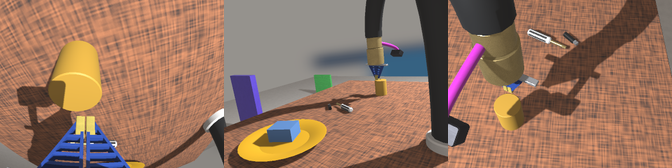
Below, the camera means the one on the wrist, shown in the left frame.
I need to know which of the cylinder at (76,78) and the spot at (4,66) is farther from the camera.
=> spot at (4,66)
What's the z-distance of the spot at (72,27) from the camera (centimetres)? Just the number.
=> 14.4
which is nearer, the spot at (207,31) or the spot at (24,134)
=> spot at (207,31)
Need to know if the spot at (3,7) is further from the camera than the spot at (204,95).
=> No
the depth at the spot at (80,54) (centimetres)? Just the number.
=> 13.1
